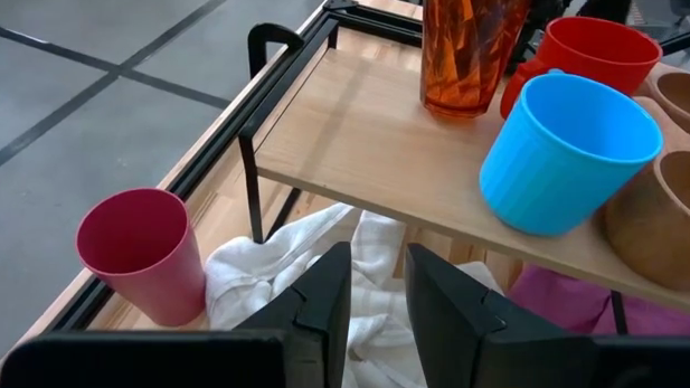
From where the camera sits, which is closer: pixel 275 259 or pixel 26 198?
pixel 275 259

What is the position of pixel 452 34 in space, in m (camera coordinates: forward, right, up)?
(0.283, 0.084, 0.125)

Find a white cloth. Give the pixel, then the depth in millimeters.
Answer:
(295, 249), 382 millimeters

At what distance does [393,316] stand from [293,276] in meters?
0.115

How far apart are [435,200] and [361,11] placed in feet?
2.037

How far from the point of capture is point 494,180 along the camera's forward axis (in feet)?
0.871

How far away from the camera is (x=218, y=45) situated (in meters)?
2.260

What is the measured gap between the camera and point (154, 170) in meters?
1.564

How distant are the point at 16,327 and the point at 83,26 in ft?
6.335

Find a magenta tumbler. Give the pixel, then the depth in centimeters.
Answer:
(142,251), 31.9 centimeters

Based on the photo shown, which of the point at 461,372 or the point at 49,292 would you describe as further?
the point at 49,292

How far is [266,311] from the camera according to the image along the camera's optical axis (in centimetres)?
6.6

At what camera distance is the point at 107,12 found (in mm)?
2382

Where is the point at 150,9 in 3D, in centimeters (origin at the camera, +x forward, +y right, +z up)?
(246.2, -131.8, 125.0)

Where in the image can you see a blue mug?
(566, 150)

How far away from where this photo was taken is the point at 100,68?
1.997 metres

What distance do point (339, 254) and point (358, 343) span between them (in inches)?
6.89

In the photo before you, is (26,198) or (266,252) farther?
(26,198)

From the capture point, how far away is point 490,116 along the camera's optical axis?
0.362 metres

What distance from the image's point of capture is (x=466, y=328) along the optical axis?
0.202 ft

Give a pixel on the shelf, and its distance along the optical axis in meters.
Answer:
(359, 126), 0.331 meters
